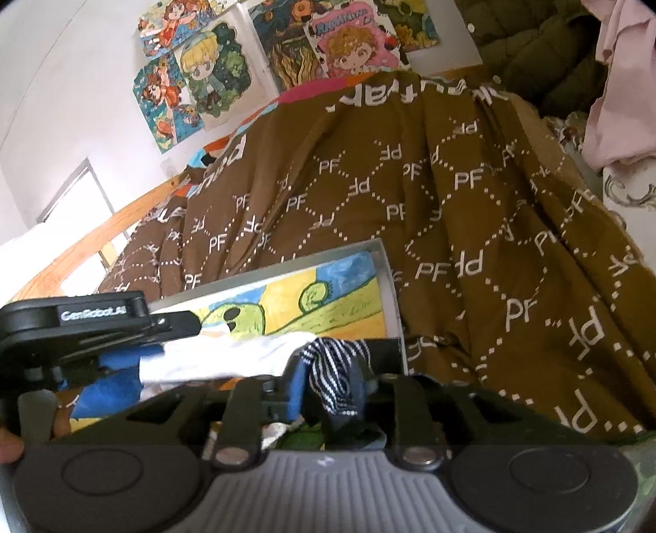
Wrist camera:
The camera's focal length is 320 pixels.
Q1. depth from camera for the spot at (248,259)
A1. 44.7 centimetres

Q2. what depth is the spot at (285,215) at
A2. 46.9 centimetres

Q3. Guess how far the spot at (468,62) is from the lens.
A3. 74.8 centimetres

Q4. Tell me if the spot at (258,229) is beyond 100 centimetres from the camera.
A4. No

